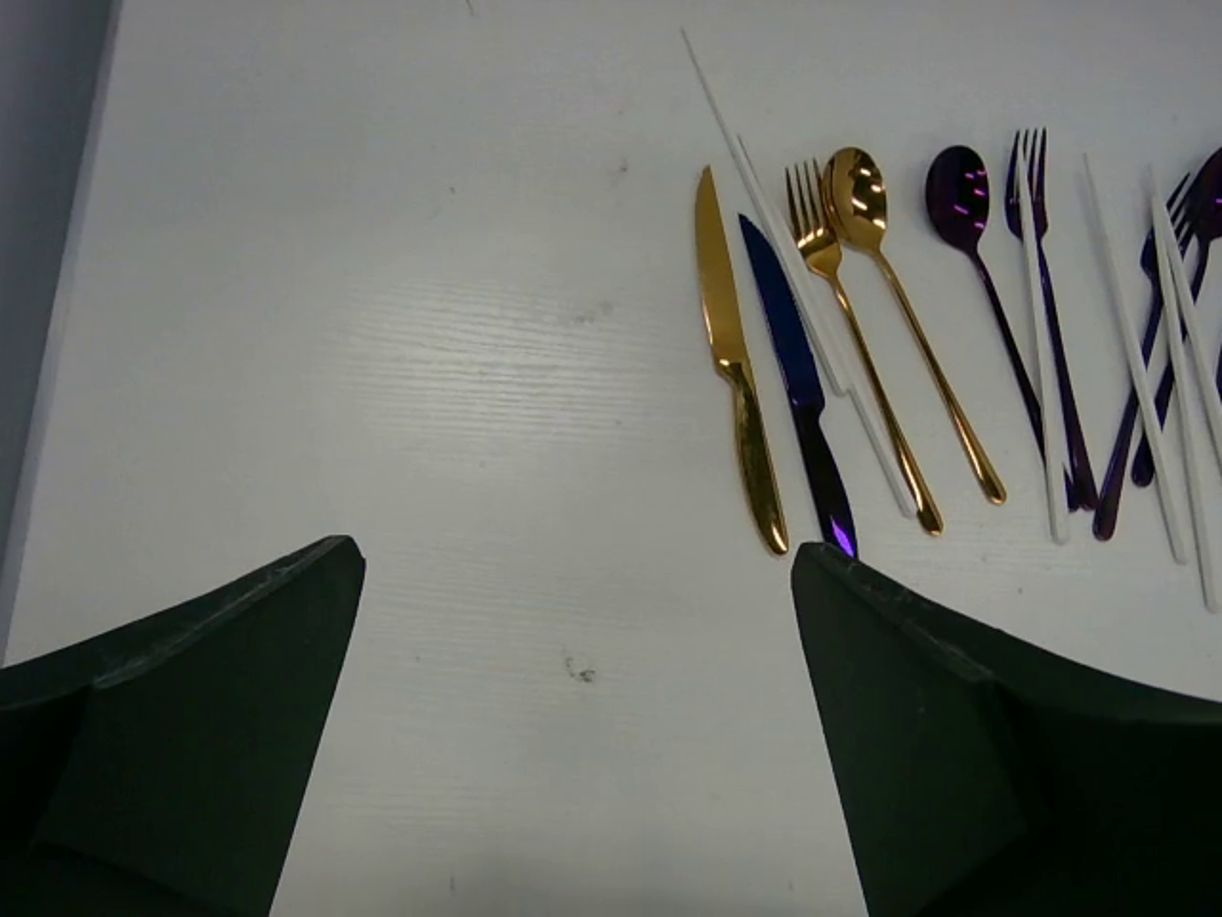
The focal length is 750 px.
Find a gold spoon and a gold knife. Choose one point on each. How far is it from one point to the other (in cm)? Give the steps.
Gold spoon: pixel (858, 188), depth: about 39.9 cm
Gold knife: pixel (736, 383), depth: about 39.9 cm
Difference across the image: about 12.4 cm
Depth difference = 39.9 - 39.9 = 0.0 cm
Straight-line distance = sqrt(difference across the image^2 + depth difference^2) = sqrt(12.4^2 + 0.0^2) = 12.4 cm
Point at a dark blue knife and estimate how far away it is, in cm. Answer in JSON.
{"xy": [800, 392], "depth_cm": 39.9}
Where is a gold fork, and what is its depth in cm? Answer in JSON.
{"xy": [869, 365], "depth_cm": 40.3}
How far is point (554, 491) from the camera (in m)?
0.387
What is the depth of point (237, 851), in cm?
10.2
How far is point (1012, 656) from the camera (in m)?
0.087
